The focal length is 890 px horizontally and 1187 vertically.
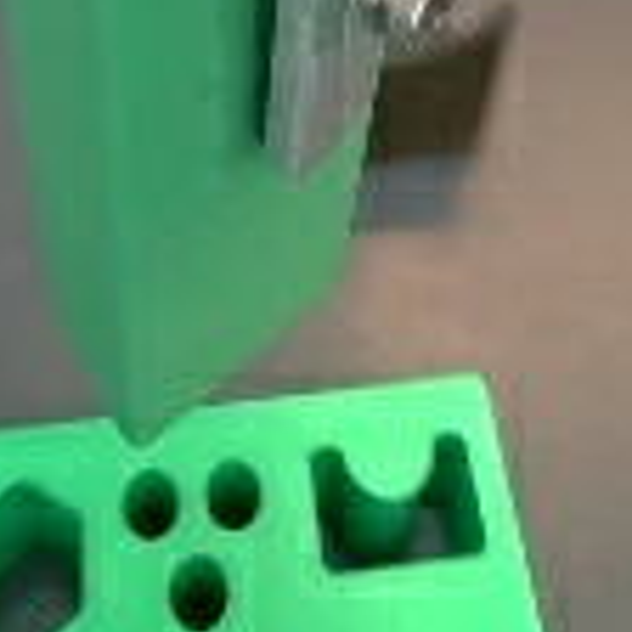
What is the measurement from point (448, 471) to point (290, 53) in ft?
0.850

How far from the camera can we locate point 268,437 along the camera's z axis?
0.350 meters

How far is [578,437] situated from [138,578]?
0.208m

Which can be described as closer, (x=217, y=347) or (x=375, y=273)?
(x=217, y=347)

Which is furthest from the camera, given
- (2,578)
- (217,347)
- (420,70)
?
(420,70)

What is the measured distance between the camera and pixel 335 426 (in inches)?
13.96

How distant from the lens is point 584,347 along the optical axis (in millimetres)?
439

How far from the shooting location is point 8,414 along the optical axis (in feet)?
1.297

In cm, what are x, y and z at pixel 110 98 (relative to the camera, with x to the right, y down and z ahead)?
(-3.0, -2.4, 12.4)

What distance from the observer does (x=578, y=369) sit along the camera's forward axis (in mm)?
434

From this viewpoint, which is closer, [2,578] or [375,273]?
[2,578]

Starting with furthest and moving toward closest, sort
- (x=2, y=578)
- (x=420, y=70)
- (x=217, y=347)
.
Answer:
1. (x=420, y=70)
2. (x=2, y=578)
3. (x=217, y=347)

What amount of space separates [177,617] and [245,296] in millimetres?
183

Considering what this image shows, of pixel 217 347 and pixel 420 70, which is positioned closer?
pixel 217 347

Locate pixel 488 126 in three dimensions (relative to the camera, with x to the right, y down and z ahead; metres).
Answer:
(0.091, -0.077, 0.490)

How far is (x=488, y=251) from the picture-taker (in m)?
0.457

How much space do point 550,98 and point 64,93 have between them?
40.9cm

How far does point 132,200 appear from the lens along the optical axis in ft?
0.460

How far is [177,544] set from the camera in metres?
0.328

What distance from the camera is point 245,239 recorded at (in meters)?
0.173

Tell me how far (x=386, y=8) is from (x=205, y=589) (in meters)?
0.250

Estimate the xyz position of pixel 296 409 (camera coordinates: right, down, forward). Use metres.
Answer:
(-0.009, 0.027, 0.356)
